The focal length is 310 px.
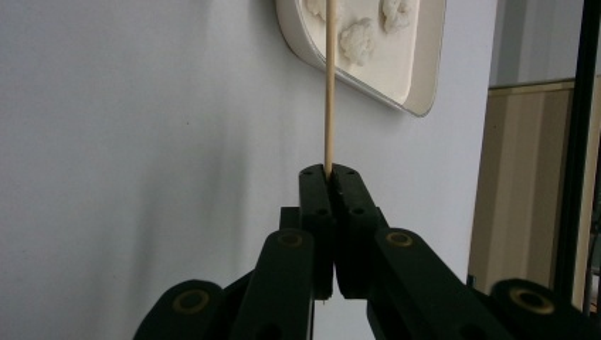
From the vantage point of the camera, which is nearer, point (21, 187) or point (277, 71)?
point (21, 187)

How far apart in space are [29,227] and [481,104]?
0.437 metres

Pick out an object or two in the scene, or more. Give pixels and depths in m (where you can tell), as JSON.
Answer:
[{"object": "skewer", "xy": [329, 92]}, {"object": "tray", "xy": [427, 72], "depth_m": 0.224}]

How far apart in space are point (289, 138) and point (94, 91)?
0.079 meters

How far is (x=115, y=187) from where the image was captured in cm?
9.1

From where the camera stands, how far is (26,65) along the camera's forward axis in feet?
0.247

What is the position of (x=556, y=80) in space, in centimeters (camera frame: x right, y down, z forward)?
(94.6, -33.1, 112.7)

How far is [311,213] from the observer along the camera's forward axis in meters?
0.076

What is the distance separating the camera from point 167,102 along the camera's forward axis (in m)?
0.101

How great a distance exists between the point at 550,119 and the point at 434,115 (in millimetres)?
1187

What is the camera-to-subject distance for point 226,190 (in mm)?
120

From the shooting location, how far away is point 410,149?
0.794 feet

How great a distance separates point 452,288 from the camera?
0.177 ft

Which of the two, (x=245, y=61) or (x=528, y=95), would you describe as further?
(x=528, y=95)

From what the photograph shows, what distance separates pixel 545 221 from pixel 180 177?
1.414 metres

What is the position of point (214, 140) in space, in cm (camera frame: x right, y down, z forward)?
(-3.2, -1.1, 11.5)

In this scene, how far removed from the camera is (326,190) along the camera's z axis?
0.088 metres

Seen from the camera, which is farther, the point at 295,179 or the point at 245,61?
the point at 295,179
